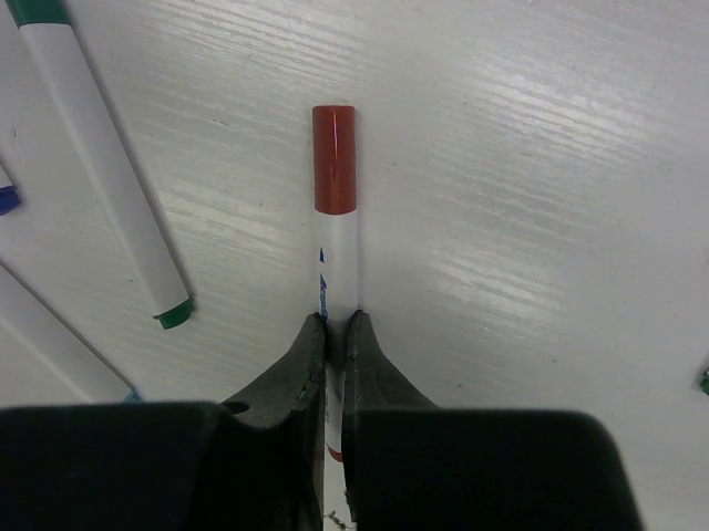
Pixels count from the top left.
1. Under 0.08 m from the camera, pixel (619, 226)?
No
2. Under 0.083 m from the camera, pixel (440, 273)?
No
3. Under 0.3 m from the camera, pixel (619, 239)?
Yes
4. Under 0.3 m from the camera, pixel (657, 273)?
Yes
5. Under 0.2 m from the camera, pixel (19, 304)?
Yes
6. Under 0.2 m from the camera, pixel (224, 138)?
Yes
